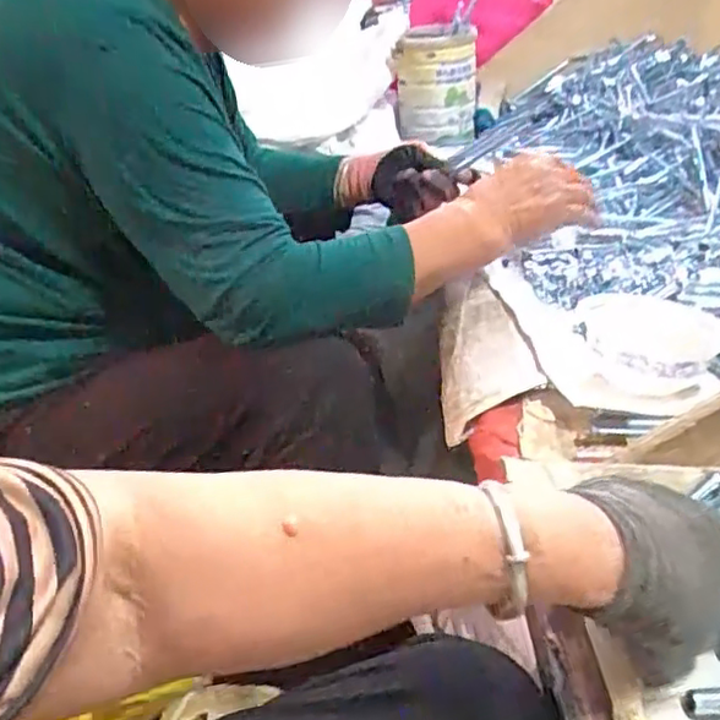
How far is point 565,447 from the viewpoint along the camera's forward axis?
53.6cm

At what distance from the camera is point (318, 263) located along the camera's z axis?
0.661 meters

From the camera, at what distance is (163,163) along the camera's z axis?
2.022ft

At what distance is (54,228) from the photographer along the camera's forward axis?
634 millimetres

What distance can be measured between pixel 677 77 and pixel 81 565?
114.3 centimetres

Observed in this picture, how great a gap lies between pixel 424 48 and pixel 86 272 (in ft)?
2.192

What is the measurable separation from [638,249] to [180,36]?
494 mm

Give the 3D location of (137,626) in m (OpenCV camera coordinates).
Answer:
(-0.090, 0.108, 0.301)

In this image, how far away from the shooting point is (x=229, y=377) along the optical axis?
742mm

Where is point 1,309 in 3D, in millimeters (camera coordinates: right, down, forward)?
(-326, -46, 678)

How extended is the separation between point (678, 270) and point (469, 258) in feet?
0.626

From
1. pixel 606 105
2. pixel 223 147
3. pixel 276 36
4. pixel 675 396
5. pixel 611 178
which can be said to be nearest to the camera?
pixel 675 396

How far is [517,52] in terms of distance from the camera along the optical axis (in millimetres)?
1243

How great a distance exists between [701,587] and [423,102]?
3.140 feet

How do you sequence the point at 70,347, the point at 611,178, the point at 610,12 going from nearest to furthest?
the point at 70,347
the point at 611,178
the point at 610,12

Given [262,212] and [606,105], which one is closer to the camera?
[262,212]

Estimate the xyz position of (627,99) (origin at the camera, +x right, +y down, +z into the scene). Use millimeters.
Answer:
(394, -383, 1095)

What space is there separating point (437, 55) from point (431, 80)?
0.040 meters

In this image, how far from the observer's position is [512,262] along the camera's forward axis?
2.610 feet

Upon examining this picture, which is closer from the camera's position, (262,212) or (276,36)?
(262,212)

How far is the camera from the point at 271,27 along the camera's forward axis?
0.809m

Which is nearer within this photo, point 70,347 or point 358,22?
point 70,347

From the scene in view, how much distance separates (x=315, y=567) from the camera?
0.311 m
